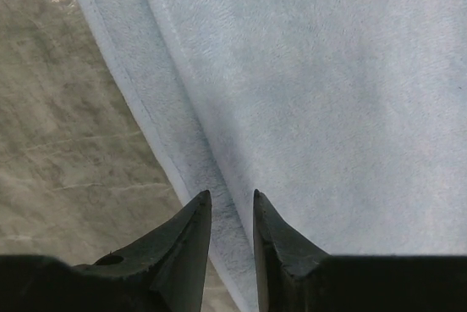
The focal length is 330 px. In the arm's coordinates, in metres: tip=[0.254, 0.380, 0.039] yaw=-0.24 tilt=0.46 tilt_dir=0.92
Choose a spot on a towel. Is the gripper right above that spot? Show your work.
Towel: pixel (332, 84)
Going straight down, the gripper lands at: (223, 172)
Error right in the picture ≈ 0.052 m
Error up in the picture ≈ 0.046 m
Picture right, in the arm's axes = (cos(yaw), sin(yaw)) = (cos(-0.24), sin(-0.24)) = (0.971, -0.238)
Picture up, in the arm's axes = (-sin(yaw), cos(yaw)) = (0.238, 0.971)
Move = error right × picture right + error up × picture up = 0.052 × (0.971, -0.238) + 0.046 × (0.238, 0.971) = (0.061, 0.032) m
Target = tip + move = (0.254, 0.380) + (0.061, 0.032) = (0.315, 0.412) m
Length of the move = √(0.061² + 0.032²) = 0.069 m
Lined up (within 0.02 m)? 0.069 ≥ 0.02, so no
